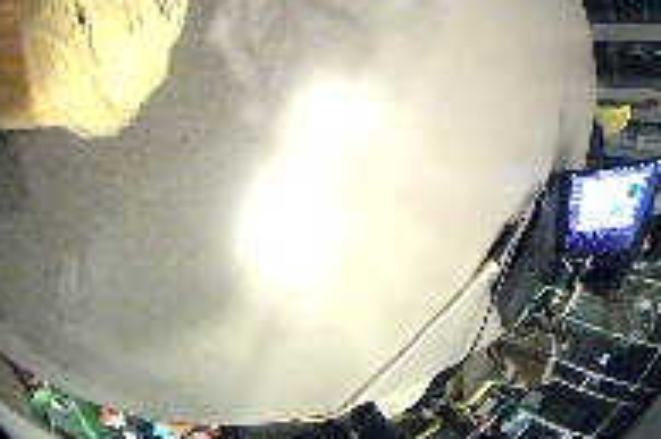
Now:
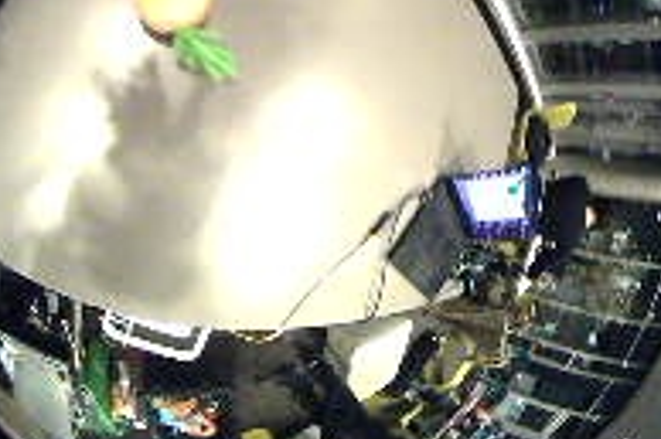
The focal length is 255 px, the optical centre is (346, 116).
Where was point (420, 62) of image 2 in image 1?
[545, 7]
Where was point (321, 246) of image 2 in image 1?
[430, 288]
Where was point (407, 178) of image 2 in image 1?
[531, 171]
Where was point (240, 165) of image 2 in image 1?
[302, 108]
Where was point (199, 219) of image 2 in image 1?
[179, 253]
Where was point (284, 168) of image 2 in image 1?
[398, 132]
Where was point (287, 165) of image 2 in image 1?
[405, 125]
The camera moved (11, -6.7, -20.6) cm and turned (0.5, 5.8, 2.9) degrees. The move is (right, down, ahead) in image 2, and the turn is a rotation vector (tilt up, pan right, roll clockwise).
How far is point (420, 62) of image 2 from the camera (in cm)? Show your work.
Match in image 1: (545, 7)
Lens distortion: too large to triangulate
Depth by eye: about 56.4 cm
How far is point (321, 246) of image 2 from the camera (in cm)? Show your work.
Match in image 1: (430, 288)
Lens distortion: too large to triangulate
Depth by eye: about 42.1 cm
